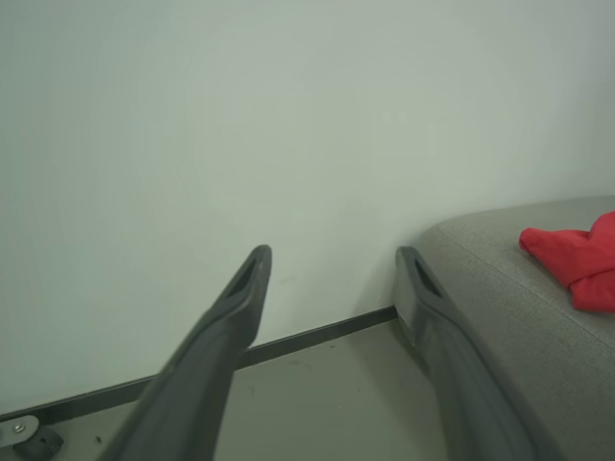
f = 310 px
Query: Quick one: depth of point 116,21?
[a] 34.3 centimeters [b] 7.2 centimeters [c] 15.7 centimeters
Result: a
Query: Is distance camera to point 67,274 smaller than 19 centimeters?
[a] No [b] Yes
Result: a
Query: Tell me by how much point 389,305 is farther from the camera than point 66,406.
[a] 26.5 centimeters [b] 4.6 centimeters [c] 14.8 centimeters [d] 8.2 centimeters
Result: a
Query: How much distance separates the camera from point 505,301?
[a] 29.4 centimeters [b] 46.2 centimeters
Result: b
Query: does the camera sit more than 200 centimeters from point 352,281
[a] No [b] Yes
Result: a
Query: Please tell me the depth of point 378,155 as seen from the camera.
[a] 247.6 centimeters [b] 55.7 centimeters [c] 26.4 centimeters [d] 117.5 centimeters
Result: b
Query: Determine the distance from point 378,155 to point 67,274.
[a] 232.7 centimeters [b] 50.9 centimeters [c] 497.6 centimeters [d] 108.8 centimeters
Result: b
